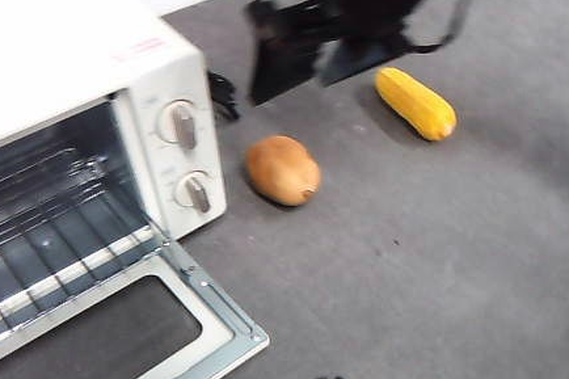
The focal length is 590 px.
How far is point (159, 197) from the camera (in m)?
0.519
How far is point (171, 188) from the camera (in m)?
0.520
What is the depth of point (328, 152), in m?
0.689
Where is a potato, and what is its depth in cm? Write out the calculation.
Position in the image: (281, 171)
Edge pixels: (254, 142), (309, 198)
Span in pixels = sqrt((309 - 254)^2 + (198 - 142)^2) = 78 px
True span ≈ 8.5 cm
Depth = focal length * true span / span in pixels = 590 * 8.5 / 78 = 64.3 cm
